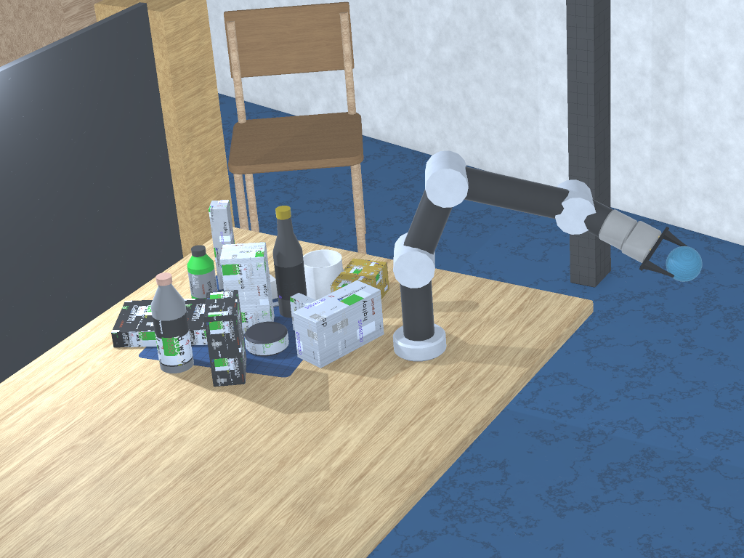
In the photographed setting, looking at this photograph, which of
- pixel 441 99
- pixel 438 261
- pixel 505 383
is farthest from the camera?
pixel 441 99

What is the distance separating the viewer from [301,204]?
18.884 feet

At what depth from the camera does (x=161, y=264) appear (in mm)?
3615

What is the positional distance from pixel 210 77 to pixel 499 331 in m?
2.51

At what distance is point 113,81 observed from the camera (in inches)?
131.79

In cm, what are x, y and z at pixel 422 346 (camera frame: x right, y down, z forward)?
(9.6, 12.8, 291.7)

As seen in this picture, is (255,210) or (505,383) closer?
(505,383)

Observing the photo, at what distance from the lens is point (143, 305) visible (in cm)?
314.6

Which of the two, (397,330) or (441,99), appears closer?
(397,330)

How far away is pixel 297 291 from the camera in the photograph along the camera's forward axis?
3101 millimetres

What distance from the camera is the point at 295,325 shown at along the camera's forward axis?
294.6cm

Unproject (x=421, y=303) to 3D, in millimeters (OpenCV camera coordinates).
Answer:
(94, 46, 2897)

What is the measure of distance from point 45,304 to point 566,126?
107.07 inches

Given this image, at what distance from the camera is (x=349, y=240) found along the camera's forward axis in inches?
214.45

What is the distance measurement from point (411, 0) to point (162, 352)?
3182 mm

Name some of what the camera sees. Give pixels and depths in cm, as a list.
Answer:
- box (248, 280): 302.4 cm
- bottle (288, 261): 306.7 cm

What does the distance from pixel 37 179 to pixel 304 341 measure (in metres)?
0.70

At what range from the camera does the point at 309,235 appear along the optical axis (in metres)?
5.51
